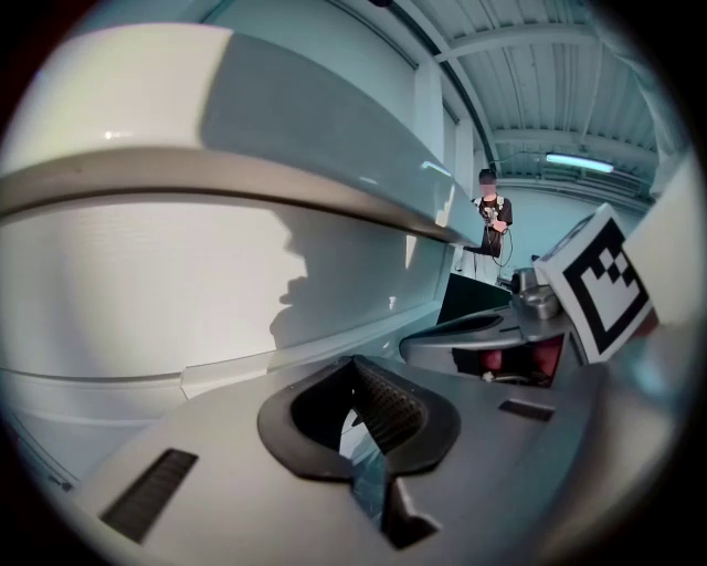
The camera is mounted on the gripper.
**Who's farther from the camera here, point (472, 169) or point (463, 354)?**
point (472, 169)

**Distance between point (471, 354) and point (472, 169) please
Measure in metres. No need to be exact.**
2.22

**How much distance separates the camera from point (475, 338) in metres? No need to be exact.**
0.11

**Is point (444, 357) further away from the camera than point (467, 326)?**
no

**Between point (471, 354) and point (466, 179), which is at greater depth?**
point (466, 179)

